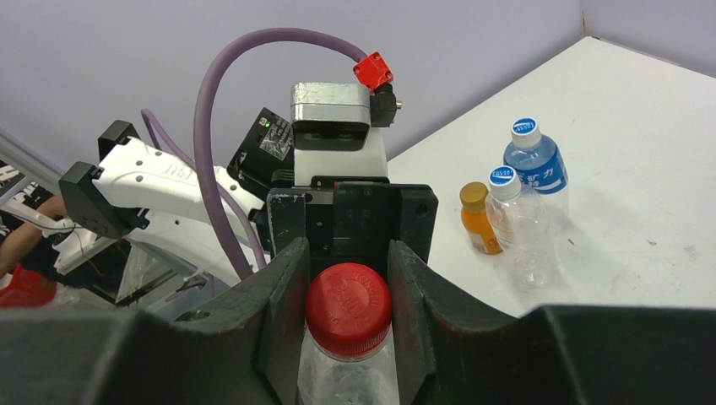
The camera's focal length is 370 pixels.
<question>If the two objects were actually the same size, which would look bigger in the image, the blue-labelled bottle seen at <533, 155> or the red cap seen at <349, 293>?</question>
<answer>the red cap</answer>
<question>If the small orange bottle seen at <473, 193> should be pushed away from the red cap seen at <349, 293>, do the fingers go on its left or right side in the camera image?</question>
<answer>left</answer>
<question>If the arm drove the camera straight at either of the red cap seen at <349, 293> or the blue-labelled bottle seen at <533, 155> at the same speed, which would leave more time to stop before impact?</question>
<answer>the blue-labelled bottle</answer>
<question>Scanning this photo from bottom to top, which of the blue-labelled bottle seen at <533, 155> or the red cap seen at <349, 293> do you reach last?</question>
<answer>the blue-labelled bottle</answer>
